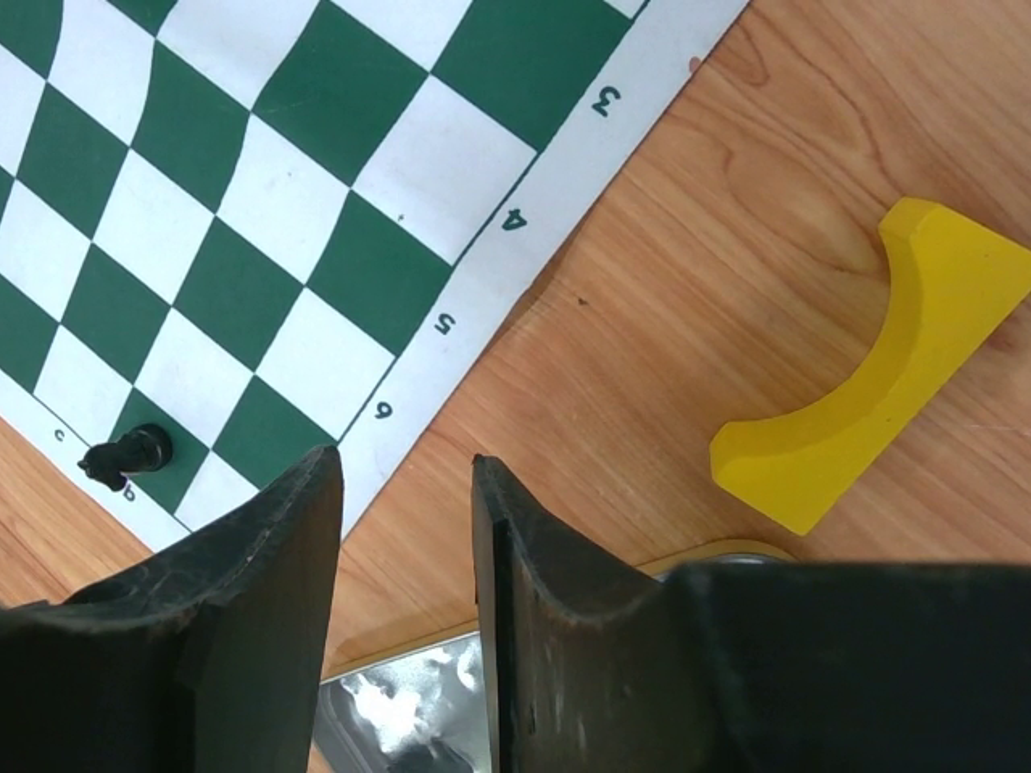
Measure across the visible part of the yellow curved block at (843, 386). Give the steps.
Real size ≈ 7.4 cm
Edges: (746, 501), (982, 226)
Size in the image = √((982 − 746)² + (501 − 226)²) = 362 px
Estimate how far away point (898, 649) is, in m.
0.032
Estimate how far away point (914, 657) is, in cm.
3.1
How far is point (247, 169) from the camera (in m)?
0.209
